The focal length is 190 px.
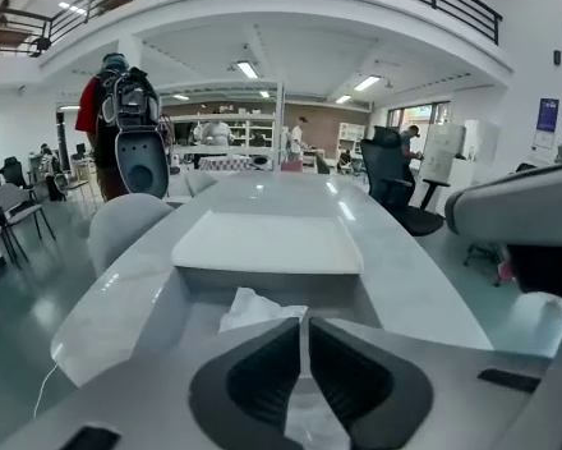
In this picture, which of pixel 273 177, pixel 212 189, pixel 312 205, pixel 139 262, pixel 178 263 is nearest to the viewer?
pixel 178 263

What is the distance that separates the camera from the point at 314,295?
259 millimetres

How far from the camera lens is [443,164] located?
8.549ft

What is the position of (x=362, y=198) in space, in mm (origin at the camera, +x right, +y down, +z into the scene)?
(327, -108, 732)

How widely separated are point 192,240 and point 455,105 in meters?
4.86

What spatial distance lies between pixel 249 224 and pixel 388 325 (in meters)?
0.27

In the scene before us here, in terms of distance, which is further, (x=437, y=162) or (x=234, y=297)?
(x=437, y=162)

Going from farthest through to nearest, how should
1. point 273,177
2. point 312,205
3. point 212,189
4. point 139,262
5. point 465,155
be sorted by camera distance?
1. point 465,155
2. point 273,177
3. point 212,189
4. point 312,205
5. point 139,262

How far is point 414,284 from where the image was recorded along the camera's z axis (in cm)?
29.3

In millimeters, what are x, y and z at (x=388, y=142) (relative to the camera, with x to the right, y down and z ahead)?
(888, -698, 1387)

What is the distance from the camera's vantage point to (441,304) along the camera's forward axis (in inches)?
9.55

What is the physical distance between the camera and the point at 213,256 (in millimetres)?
252

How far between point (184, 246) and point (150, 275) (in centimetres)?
12.3

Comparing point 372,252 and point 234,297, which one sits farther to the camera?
point 372,252

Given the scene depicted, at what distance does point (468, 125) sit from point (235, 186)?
12.577ft

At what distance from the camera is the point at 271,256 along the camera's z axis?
0.26 metres

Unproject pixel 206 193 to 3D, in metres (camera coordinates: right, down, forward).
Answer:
(-0.299, -0.124, 0.749)

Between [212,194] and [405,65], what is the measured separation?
430.2 centimetres

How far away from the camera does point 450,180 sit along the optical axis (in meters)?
2.47

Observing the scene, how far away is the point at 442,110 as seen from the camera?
9.779 ft

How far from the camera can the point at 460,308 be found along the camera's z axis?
22.8 cm

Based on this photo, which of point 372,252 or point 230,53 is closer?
point 372,252

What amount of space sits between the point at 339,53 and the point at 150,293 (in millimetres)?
4167
